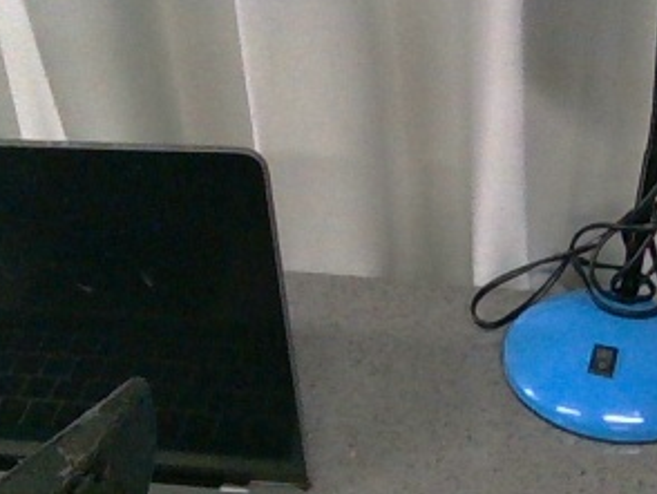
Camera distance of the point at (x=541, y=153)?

About 58.5 cm from the camera.

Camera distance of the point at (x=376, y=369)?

About 58.1 cm from the camera.

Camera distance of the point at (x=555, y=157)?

About 59.3 cm from the camera.

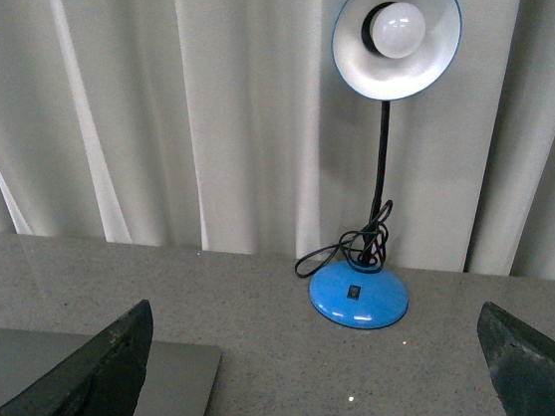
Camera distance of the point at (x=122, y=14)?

About 52.6 cm from the camera.

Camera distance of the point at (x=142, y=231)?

About 68.0 cm from the camera.

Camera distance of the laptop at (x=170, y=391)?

About 41.5 cm from the camera.

